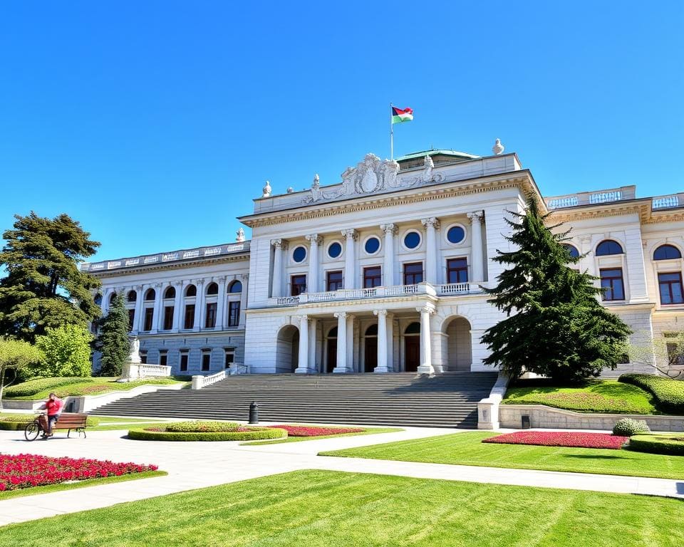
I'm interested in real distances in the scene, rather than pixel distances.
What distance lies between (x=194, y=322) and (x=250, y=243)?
11.0 meters

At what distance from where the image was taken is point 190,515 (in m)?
7.33

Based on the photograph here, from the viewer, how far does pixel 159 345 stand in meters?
59.5

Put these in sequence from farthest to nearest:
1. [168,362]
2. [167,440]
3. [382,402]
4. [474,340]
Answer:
[168,362] > [474,340] > [382,402] > [167,440]

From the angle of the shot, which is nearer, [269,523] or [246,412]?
[269,523]

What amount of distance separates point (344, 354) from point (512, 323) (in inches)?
592

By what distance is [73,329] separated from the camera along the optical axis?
43375mm

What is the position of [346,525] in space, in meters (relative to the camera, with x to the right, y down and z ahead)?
(0.06, 3.22, 6.90)

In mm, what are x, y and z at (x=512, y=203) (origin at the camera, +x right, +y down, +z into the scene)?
(12705, -5225, 40219)

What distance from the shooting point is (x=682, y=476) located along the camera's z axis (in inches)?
416

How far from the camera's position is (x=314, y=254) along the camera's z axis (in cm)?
4747

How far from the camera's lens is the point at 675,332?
130 ft

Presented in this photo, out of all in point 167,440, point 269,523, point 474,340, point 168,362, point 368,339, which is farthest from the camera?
point 168,362

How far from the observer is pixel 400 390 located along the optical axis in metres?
31.8

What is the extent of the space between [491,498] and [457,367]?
33918mm

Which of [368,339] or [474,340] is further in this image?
[368,339]

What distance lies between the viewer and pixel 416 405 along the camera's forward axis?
2819 cm

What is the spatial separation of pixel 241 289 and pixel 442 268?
23.7m

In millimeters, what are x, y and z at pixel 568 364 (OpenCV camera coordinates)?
(11352, 4559, 27109)

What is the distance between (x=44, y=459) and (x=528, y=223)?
26985mm

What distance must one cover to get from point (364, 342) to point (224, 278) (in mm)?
19860

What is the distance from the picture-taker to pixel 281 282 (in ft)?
161

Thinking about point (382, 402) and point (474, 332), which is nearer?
point (382, 402)
